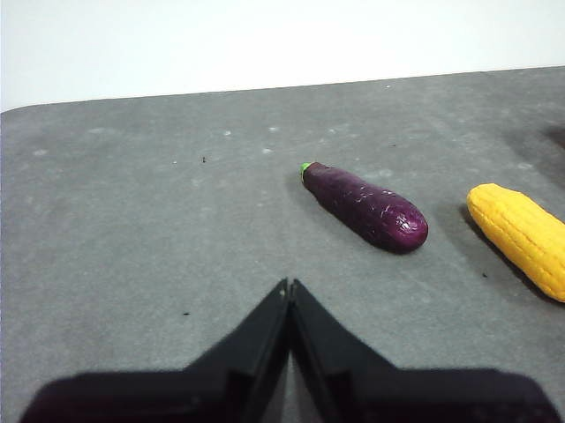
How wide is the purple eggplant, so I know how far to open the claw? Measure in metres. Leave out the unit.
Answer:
0.04
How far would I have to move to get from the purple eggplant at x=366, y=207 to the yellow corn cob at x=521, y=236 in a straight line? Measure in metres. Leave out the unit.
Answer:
0.11
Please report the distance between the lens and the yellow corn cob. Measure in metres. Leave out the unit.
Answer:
0.29
